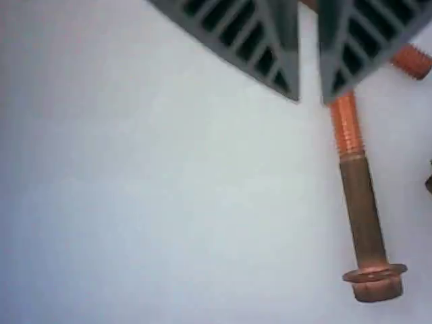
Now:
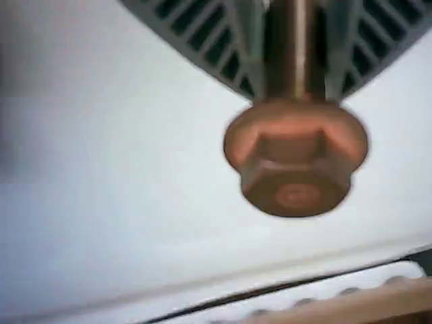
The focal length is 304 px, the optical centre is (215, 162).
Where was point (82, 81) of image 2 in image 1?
[136, 27]
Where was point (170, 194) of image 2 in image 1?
[203, 145]
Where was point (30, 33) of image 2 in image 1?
out of view
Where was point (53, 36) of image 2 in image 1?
out of view
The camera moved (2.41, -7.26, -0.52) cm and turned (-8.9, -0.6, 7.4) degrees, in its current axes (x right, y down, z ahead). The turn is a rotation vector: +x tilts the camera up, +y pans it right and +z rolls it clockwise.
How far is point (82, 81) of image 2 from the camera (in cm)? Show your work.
In image 1: (136, 27)
Lens distortion: small
With the camera's turn undone = (136, 27) rotated by (8.9, 0.6, -7.4) degrees = (112, -21)
Parallax in y = -21 - 81 = -102 px
Pixels from centre = -21 - 162 = -183 px
Depth = (focal length · move down - pixels from centre · move ahead) / parallax = (304 · (-7.26) - (-183) · (-0.52)) / (-102) = (-2207.04 - 95.16) / (-102) = -2302.2 / (-102) = 22.6 cm
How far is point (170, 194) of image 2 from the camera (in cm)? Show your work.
In image 1: (203, 145)
Lens distortion: small
With the camera's turn undone = (203, 145) rotated by (8.9, 0.6, -7.4) degrees = (201, 99)
Parallax in y = 99 - 194 = -95 px
Pixels from centre = 99 - 162 = -63 px
Depth = (focal length · move down - pixels from centre · move ahead) / parallax = (304 · (-7.26) - (-63) · (-0.52)) / (-95) = (-2207.04 - 32.76) / (-95) = -2239.8 / (-95) = 23.6 cm
